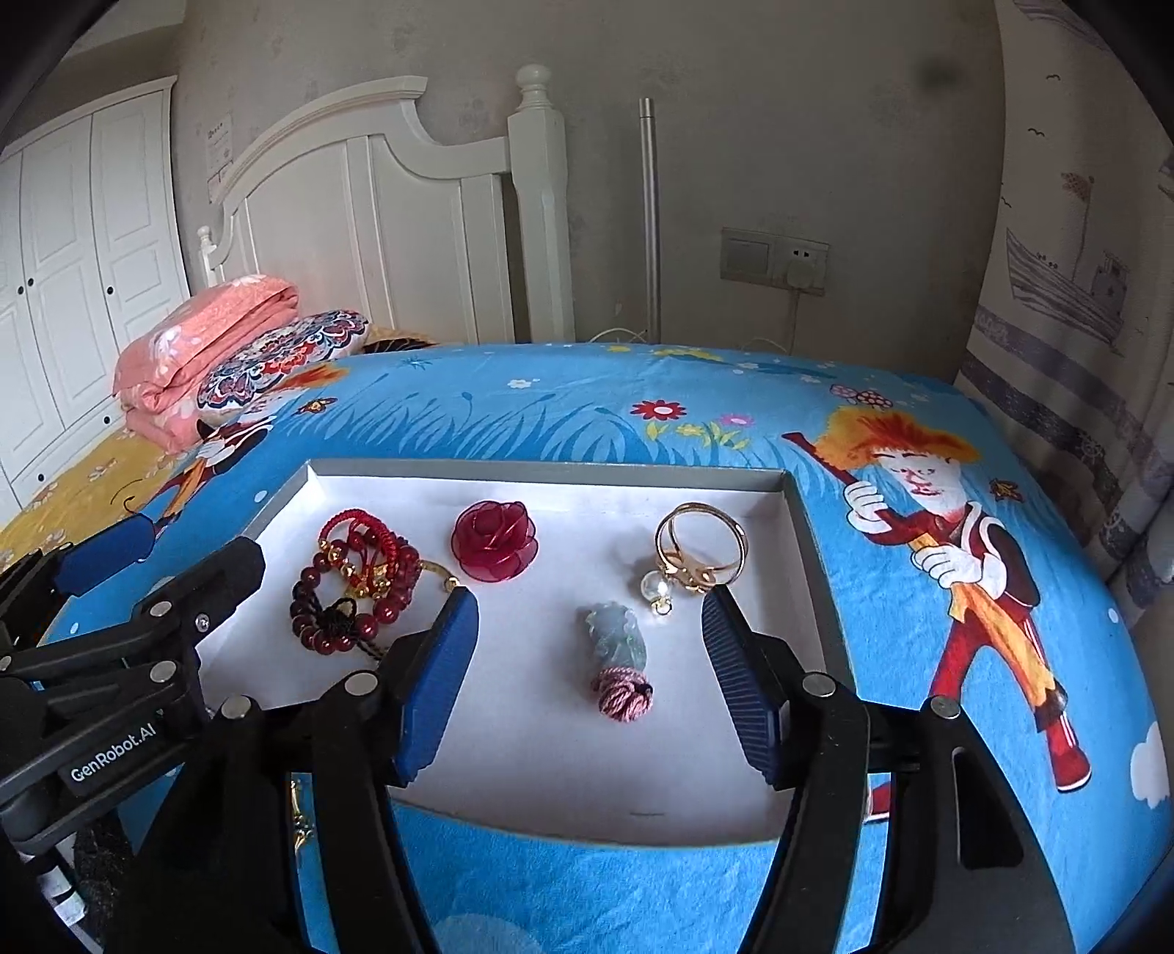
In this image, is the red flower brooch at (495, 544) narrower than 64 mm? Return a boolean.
True
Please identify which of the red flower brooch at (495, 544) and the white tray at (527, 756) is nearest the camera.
The white tray
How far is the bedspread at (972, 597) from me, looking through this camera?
175 mm
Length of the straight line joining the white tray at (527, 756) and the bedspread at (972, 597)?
236 mm
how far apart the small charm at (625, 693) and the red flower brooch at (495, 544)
95 mm
